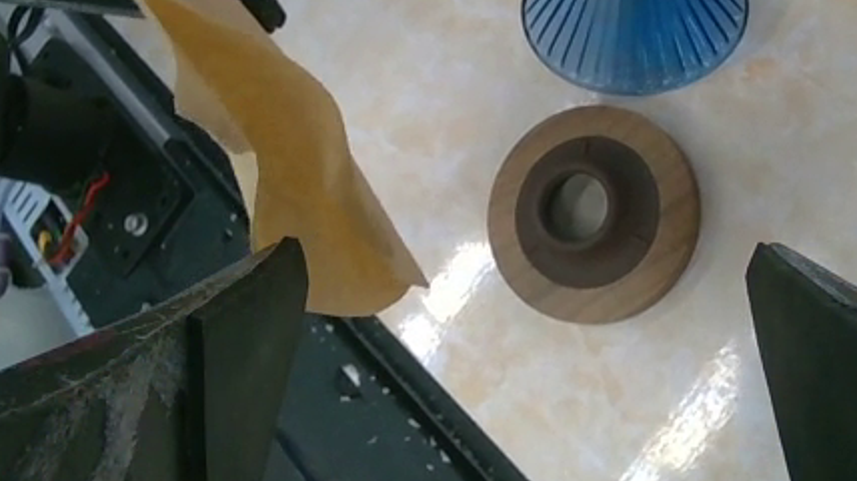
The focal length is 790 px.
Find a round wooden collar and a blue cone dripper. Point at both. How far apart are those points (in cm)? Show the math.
Round wooden collar: at (611, 275), depth ≈ 34.3 cm
Blue cone dripper: at (633, 11), depth ≈ 35.7 cm
Offset in the image plane ≈ 11.8 cm
Depth offset = 35.7 - 34.3 = 1.4 cm
Distance = √(offset in the image plane² + depth offset²) = √(11.8² + 1.4²) = 11.9 cm
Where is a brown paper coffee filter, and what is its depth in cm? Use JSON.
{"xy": [259, 105], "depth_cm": 15.1}
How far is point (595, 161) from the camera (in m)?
0.356
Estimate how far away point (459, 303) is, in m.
0.385
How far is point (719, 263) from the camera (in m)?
0.339
